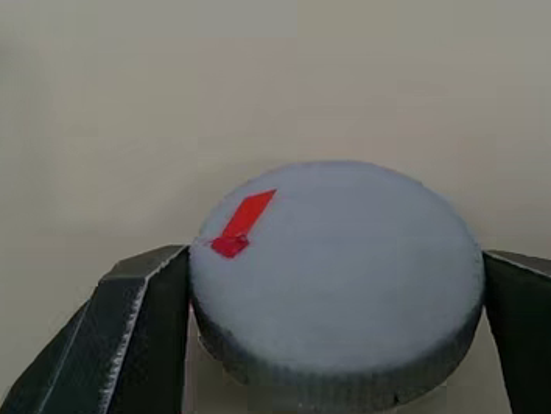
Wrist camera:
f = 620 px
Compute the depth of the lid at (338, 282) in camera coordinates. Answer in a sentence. Seen from the camera, the lid at (338, 282) lies at a depth of 3.5 in.
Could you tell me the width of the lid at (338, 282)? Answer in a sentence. The width of the lid at (338, 282) is 1.7 in.
